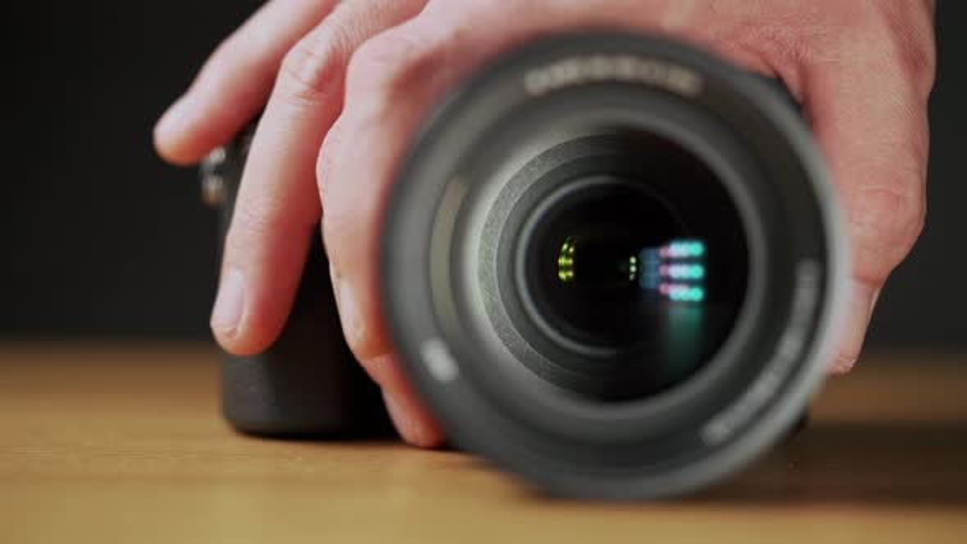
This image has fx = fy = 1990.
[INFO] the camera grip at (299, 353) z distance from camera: 44 cm
